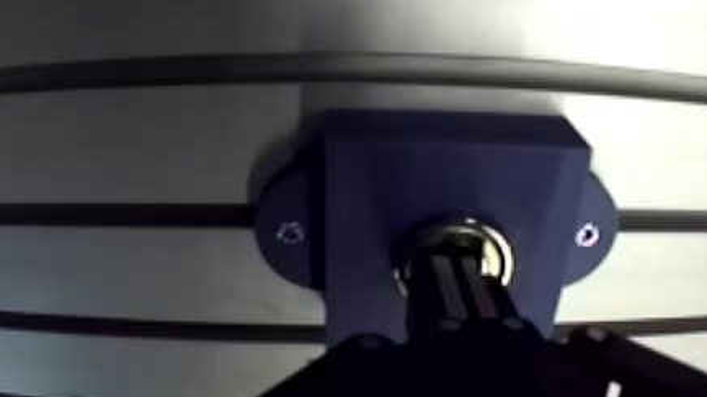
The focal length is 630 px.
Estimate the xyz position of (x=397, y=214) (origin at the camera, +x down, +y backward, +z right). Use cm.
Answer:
(0.5, -17.4, 1.2)

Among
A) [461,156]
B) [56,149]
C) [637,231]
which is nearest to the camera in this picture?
[461,156]

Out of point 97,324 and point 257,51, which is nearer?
point 257,51

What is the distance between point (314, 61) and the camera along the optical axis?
185 mm

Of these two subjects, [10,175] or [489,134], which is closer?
[489,134]

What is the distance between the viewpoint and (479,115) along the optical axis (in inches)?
7.22

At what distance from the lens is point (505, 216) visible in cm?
17.5

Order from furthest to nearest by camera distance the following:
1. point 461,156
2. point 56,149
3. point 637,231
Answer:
point 637,231
point 56,149
point 461,156

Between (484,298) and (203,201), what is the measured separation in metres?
0.097

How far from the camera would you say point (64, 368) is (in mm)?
236

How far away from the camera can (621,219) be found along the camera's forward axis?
211 mm

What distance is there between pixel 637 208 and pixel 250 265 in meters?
0.137

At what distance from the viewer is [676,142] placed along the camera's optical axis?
0.192 meters

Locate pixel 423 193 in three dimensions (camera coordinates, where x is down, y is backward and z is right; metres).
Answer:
(-0.001, -0.172, 0.019)

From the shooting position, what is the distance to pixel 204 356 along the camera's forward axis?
0.762 ft

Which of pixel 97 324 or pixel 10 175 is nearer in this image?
pixel 10 175

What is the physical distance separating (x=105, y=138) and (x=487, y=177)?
0.118 m

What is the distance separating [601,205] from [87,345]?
0.654 ft

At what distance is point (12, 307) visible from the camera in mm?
221

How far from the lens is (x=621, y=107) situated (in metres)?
0.186

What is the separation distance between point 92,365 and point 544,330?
0.176 meters

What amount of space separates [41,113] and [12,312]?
3.81 inches

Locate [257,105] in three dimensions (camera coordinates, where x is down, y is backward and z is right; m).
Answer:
(-0.028, -0.185, -0.029)
